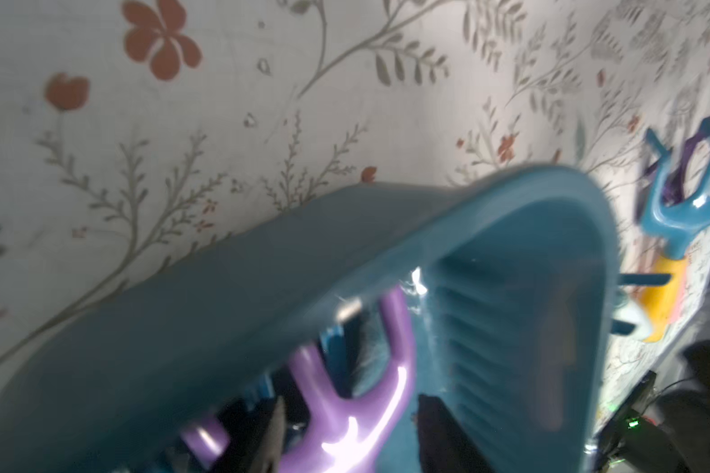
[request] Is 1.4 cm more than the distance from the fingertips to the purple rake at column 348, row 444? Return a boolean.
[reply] false
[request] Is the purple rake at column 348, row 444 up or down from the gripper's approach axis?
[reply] down
